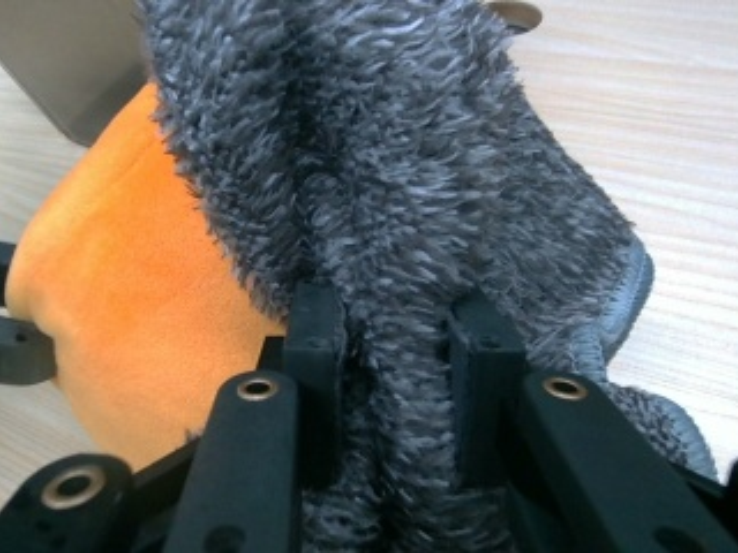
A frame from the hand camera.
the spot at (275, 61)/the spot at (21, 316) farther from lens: spot at (21, 316)
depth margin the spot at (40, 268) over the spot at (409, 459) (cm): 3.7
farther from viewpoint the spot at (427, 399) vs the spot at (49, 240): spot at (49, 240)
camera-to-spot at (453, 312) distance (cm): 8.7
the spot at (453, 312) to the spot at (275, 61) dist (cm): 5.1
